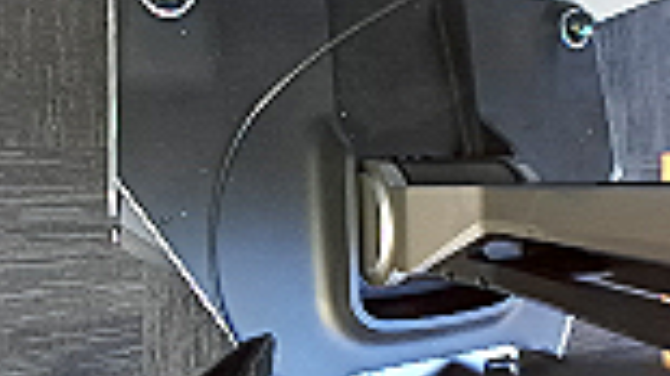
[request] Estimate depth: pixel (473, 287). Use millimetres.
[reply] 498
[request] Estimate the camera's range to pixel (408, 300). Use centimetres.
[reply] 46.0
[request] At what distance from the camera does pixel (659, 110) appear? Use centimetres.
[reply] 100.7
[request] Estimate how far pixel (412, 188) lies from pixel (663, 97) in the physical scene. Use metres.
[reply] 1.056
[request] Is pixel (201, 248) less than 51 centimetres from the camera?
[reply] Yep
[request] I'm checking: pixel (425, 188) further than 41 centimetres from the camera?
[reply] Nope
